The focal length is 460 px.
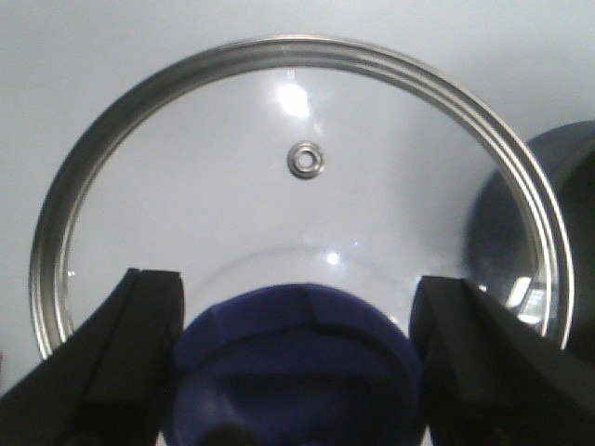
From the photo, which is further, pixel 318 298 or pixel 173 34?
pixel 173 34

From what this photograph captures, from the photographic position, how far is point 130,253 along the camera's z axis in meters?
0.30

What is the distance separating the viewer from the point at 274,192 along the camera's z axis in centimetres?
29.8

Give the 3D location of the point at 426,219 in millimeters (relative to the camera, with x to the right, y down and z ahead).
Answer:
(83, 10, 297)

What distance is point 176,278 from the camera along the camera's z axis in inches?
4.27

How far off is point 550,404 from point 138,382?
0.226 feet

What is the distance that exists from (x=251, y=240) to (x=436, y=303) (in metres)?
0.21

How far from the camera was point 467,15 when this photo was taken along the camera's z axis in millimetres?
284

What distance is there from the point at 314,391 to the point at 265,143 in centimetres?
22.0

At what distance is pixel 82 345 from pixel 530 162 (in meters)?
0.15

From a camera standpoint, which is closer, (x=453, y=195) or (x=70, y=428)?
(x=70, y=428)

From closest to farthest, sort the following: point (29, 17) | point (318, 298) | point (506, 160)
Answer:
point (318, 298)
point (506, 160)
point (29, 17)

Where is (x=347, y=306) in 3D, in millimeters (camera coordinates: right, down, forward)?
(10, 22, 98)

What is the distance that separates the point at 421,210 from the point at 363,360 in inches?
8.52

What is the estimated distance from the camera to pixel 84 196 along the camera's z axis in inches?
6.35

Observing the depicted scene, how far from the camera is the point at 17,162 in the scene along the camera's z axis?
290 mm

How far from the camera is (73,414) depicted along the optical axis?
72 millimetres

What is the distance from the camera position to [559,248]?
0.16 meters

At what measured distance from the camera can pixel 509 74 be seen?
0.943 feet

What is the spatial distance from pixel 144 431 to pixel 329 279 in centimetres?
22.3

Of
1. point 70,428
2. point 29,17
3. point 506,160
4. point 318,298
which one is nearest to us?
point 70,428

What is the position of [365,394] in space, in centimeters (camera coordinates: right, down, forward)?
(1.4, 3.8, 9.2)
